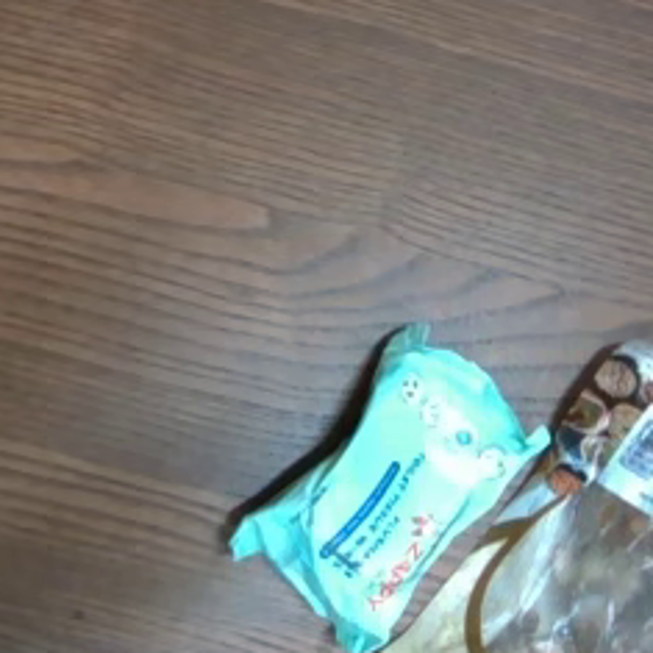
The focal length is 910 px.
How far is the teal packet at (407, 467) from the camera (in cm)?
37.0
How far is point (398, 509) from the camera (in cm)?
35.5
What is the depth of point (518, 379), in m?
0.391
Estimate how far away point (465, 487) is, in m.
0.359
